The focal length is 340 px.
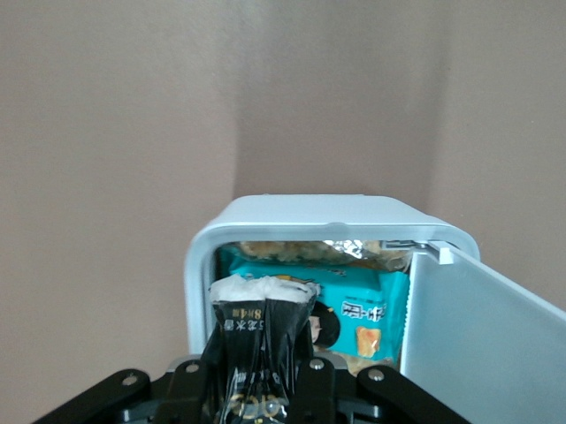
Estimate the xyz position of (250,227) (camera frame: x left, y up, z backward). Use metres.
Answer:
(0.016, -0.007, -0.162)

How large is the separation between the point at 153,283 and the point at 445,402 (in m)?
0.232

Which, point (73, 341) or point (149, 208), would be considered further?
point (73, 341)

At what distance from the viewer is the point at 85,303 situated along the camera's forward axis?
297 millimetres

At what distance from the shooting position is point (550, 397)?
0.112m

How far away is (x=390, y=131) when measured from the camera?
0.873 ft

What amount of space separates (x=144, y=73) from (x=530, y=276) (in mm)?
359

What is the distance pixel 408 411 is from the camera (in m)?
0.092

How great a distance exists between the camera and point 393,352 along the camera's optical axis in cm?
19.7

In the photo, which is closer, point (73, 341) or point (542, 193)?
point (542, 193)

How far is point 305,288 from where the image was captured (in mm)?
138

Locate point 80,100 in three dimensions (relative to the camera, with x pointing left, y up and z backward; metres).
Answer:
(0.158, 0.087, -0.262)

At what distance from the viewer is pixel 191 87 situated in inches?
10.21

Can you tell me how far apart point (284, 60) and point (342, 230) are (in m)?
0.156

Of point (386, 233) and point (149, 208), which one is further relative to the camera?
point (149, 208)

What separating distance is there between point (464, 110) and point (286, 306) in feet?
0.736

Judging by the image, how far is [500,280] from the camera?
0.430ft

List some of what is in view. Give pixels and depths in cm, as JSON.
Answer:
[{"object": "upright lid", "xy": [477, 335], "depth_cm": 14.6}, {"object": "black snack wrapper", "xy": [261, 340], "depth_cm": 12.1}]
